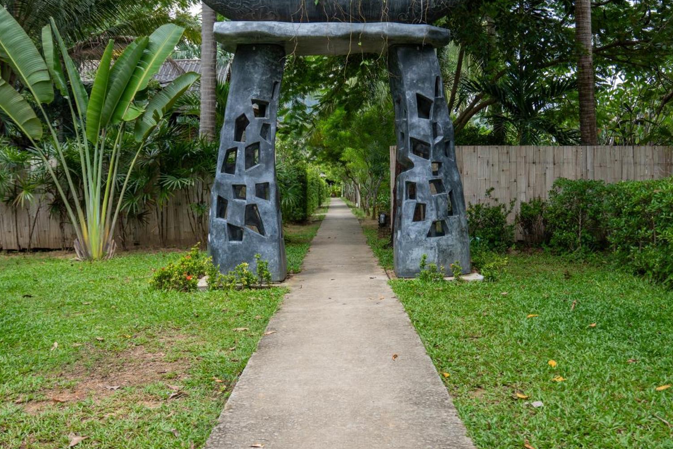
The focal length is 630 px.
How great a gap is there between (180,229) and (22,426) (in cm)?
1013

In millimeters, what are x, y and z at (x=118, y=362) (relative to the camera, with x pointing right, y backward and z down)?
(-1774, -5204, 1124)

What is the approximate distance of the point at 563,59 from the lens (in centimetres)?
1333

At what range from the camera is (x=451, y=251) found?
28.8ft

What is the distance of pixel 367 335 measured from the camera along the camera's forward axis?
577 cm

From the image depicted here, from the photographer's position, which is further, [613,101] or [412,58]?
[613,101]

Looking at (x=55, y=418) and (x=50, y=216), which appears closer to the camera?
(x=55, y=418)

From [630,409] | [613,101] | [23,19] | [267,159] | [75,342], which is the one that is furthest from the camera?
[613,101]

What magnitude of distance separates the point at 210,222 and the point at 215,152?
4768 mm

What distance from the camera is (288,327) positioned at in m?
6.18

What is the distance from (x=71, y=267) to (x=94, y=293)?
308 cm

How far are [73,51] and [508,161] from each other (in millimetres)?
13956

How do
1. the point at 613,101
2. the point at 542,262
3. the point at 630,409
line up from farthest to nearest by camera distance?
1. the point at 613,101
2. the point at 542,262
3. the point at 630,409

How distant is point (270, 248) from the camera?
860 cm

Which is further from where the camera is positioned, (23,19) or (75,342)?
(23,19)

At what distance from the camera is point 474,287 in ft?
26.4

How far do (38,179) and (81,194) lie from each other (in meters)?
0.86

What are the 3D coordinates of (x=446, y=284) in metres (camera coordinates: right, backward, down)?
(1.45, -8.28, 0.79)

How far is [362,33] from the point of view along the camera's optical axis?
27.3 ft

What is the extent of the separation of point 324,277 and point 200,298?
2.23 metres

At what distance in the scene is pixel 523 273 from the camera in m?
9.13

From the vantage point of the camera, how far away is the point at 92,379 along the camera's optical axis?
4.80 meters

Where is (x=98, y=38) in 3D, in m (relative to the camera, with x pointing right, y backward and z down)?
(-7.38, -19.72, -5.79)
